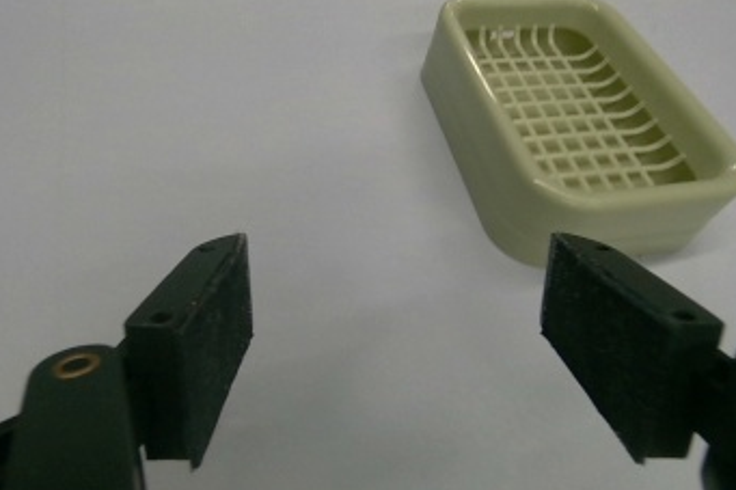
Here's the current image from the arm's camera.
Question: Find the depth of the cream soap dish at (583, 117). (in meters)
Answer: About 0.189 meters.

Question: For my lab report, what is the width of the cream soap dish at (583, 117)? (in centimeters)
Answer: About 13.2 centimeters.

